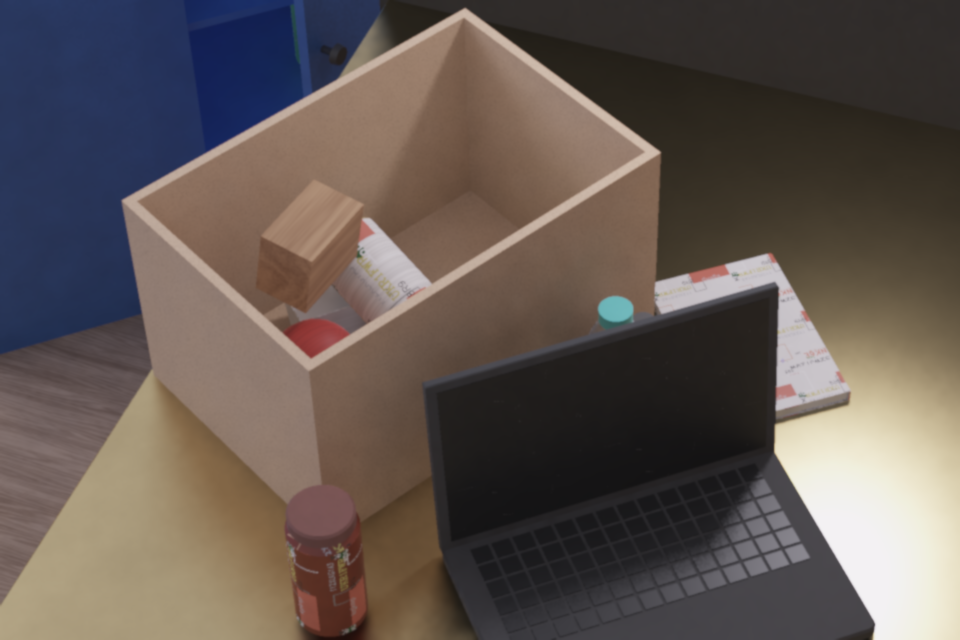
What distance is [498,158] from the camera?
228.0 centimetres

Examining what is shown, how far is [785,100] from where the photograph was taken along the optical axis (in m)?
2.439

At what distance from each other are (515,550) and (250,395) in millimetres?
259

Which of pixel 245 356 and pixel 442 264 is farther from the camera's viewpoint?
pixel 442 264

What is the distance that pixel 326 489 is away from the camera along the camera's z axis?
193.3 centimetres

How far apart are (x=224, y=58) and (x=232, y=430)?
1443 millimetres

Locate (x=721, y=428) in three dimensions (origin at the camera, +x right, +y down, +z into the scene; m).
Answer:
(0.207, 0.093, 2.066)

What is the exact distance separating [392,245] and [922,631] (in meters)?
0.568

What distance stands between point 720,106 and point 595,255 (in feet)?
1.330

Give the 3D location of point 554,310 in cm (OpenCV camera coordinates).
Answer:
(6.5, -0.8, 209.7)

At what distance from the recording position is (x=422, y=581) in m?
2.035

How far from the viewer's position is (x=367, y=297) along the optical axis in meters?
2.117

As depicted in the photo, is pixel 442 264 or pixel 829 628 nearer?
pixel 829 628

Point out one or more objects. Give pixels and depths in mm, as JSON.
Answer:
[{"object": "laptop", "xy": [634, 488], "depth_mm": 2076}]

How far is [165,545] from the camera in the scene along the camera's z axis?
6.784 feet

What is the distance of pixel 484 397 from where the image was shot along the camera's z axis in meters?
1.947

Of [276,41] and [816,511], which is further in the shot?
[276,41]

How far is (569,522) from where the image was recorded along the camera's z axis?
2058mm
